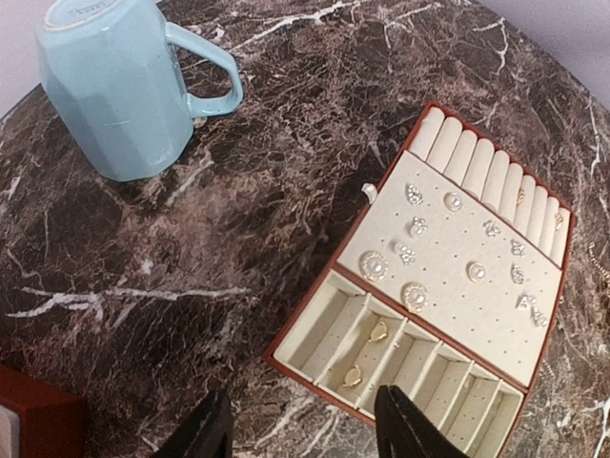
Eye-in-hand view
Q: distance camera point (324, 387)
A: Approximately 14.4 cm
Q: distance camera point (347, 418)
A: Approximately 16.0 cm
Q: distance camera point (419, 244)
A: Approximately 17.5 cm
